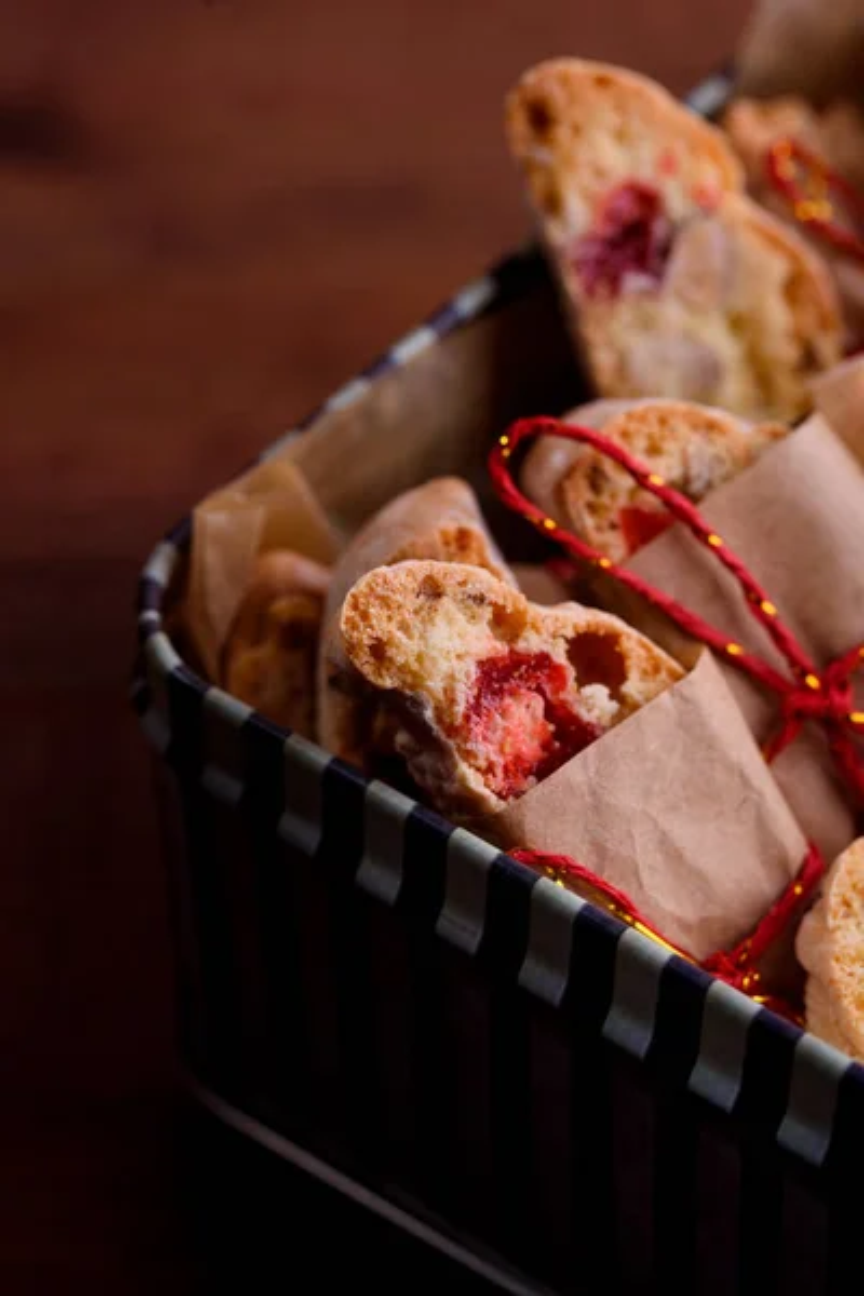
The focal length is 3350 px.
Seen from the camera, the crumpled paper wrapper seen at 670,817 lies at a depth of 54 cm.
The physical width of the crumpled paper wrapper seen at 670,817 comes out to 4 cm.
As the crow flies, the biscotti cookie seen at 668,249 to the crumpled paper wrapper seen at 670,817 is 15 cm.
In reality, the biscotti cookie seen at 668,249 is 4 cm wide.
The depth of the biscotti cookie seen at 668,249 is 65 cm.
